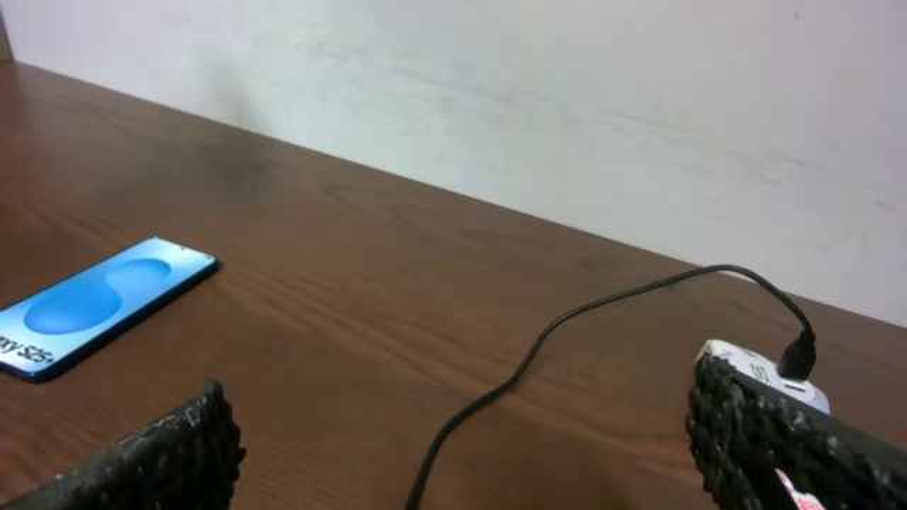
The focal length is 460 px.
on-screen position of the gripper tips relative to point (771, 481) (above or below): above
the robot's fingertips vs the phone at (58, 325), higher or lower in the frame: lower
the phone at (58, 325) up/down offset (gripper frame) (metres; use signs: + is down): 0.102
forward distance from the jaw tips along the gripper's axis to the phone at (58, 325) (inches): 7.4
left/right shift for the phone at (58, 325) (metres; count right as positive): -0.267
